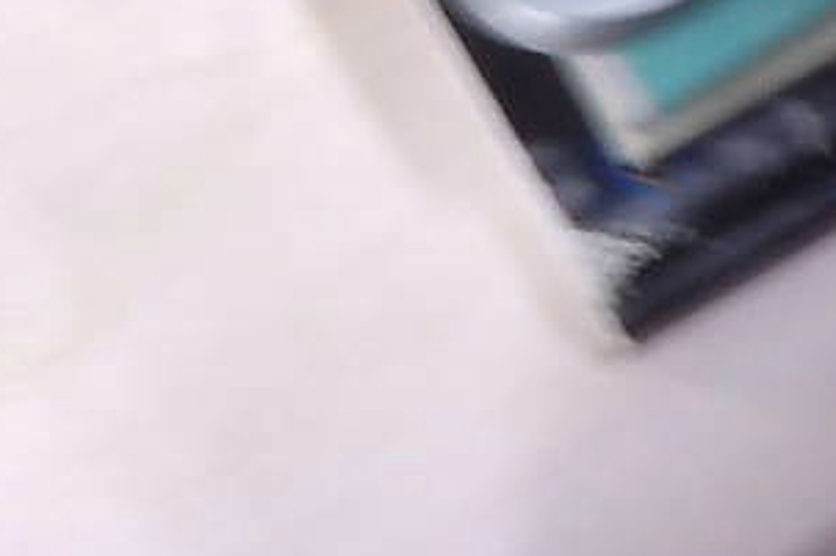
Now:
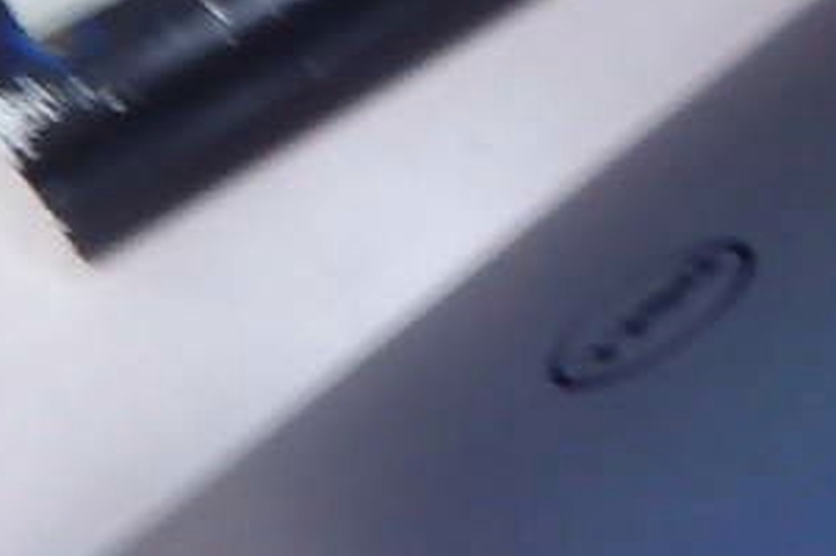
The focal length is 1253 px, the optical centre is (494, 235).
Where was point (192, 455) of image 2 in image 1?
[713, 552]
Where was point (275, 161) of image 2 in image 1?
[804, 253]
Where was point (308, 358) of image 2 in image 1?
[830, 465]
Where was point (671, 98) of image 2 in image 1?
out of view
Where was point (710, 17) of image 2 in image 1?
out of view
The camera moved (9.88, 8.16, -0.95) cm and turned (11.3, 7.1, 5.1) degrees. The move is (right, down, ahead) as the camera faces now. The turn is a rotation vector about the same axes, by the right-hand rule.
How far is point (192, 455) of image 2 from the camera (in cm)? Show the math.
Match in image 1: (713, 552)
Lens distortion: small
Corrected for the turn = (713, 552) rotated by (-11.3, -7.1, -5.1) degrees = (605, 809)
Shift in x = 605 - 192 = 413 px
Pixels from centre = 605 - 494 = 111 px
Depth = (focal length * move right - pixels from centre * move ahead) / shift = (1253 * 9.88 - 111 * (-0.95)) / 413 = (12379.64 - (-105.45)) / 413 = 12485.09 / 413 = 30.2 cm
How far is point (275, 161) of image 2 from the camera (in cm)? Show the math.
Match in image 1: (804, 253)
Lens distortion: small
Corrected for the turn = (804, 253) rotated by (-11.3, -7.1, -5.1) degrees = (659, 480)
Shift in x = 659 - 275 = 384 px
Pixels from centre = 659 - 494 = 165 px
Depth = (focal length * move right - pixels from centre * move ahead) / shift = (1253 * 9.88 - 165 * (-0.95)) / 384 = (12379.64 - (-156.75)) / 384 = 12536.39 / 384 = 32.6 cm
